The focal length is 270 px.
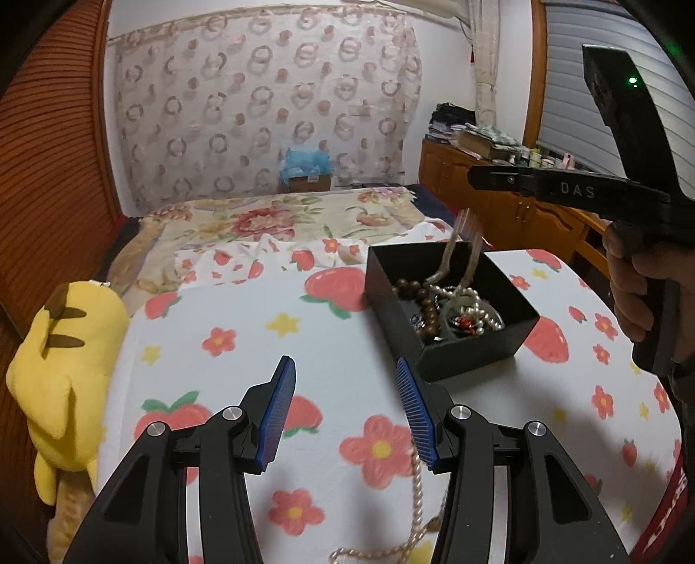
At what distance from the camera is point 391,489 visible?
0.471ft

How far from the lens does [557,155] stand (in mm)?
1224

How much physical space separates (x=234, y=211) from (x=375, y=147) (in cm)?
130.2

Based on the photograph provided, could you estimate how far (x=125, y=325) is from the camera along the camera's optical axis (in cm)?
41.5

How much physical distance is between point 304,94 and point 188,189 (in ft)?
3.624

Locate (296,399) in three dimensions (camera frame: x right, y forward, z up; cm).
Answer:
(-4.0, 19.5, -8.2)

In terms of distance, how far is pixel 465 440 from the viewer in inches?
2.44

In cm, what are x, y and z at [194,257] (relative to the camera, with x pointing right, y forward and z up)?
(-49.0, 75.5, 12.2)

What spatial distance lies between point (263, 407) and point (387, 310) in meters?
0.160

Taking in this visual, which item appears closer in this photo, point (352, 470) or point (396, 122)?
point (352, 470)

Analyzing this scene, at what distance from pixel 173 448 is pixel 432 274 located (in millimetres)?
284

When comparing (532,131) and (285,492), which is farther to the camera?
(532,131)

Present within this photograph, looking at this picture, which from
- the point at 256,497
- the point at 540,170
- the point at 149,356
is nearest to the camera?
the point at 540,170

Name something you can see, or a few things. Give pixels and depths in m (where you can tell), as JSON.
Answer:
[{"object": "black box", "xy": [452, 304], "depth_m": 0.245}, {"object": "strawberry-print cloth", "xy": [243, 347], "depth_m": 0.229}, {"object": "yellow plush toy", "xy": [65, 369]}]

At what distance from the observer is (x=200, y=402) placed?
18.3cm

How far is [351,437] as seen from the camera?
0.173 m

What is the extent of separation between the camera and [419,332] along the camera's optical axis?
0.220 meters

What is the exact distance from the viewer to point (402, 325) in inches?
7.81
